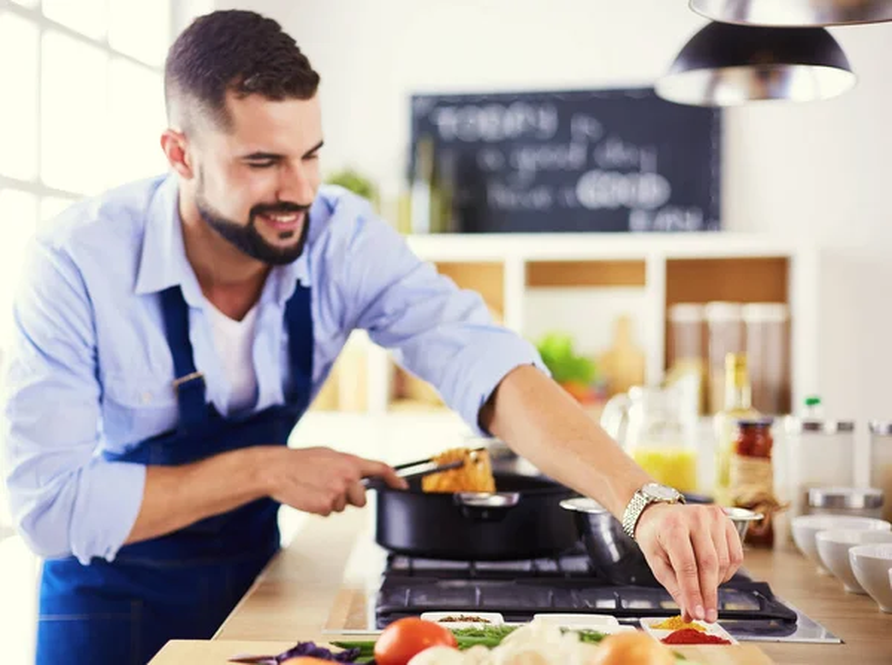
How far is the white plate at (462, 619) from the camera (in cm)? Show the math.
Edge pixels: (421, 619), (504, 619)
True span: about 9.6 cm
Span in pixels = 504 - 421 = 83 px
Focal length: about 1100 px
Depth = focal length * true span / span in pixels = 1100 * 9.6 / 83 = 127.2 cm
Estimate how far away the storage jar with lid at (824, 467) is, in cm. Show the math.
Edge pixels: (805, 416), (805, 513)
True span: about 17.0 cm
Span in pixels = 513 - 416 = 97 px
Depth = focal length * true span / span in pixels = 1100 * 17.0 / 97 = 192.8 cm
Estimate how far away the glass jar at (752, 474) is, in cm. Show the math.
Edge pixels: (746, 419), (760, 546)
True span: about 21.9 cm
Span in pixels = sqrt((760 - 746)^2 + (546 - 419)^2) = 128 px
Depth = focal length * true span / span in pixels = 1100 * 21.9 / 128 = 188.2 cm
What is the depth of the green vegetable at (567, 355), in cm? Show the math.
Edge pixels: (543, 335), (590, 384)
True span: about 24.7 cm
Span in pixels = sqrt((590 - 543)^2 + (384 - 335)^2) = 68 px
Depth = focal length * true span / span in pixels = 1100 * 24.7 / 68 = 399.6 cm
